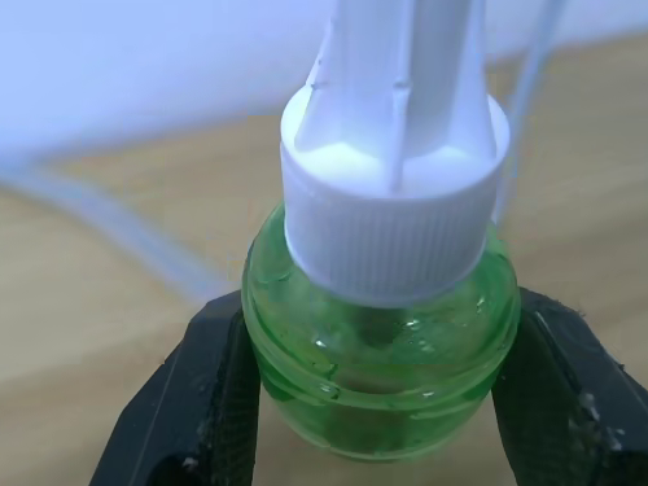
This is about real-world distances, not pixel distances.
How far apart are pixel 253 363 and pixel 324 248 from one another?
0.026m

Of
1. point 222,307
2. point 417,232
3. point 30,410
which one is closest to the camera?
point 417,232

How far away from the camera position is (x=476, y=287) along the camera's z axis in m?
0.070

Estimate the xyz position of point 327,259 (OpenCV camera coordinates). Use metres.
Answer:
(0.000, 0.002, 0.061)

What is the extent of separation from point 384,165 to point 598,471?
43 mm

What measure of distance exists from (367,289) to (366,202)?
0.012 meters

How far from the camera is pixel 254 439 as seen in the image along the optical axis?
0.076 m

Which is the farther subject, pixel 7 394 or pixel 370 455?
pixel 7 394

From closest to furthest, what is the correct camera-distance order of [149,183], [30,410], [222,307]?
1. [222,307]
2. [30,410]
3. [149,183]

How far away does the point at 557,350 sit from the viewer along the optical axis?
0.067 m

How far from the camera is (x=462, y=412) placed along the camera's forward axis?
0.075 metres

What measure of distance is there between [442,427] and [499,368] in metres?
0.012

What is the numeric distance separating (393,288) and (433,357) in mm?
13

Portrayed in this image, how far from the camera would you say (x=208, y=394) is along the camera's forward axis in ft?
0.204

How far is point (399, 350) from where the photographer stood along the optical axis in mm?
66

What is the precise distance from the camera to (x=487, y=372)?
0.236 ft

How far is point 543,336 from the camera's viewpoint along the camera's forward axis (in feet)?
0.228

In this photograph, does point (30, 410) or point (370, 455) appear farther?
point (30, 410)

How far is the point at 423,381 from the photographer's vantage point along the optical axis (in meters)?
0.068

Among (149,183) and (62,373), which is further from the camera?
(149,183)

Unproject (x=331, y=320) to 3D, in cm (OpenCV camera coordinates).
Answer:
(0.1, 1.0, 6.6)

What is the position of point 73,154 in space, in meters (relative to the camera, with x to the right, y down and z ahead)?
(-0.112, -0.039, 0.229)

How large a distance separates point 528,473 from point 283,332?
0.040 meters
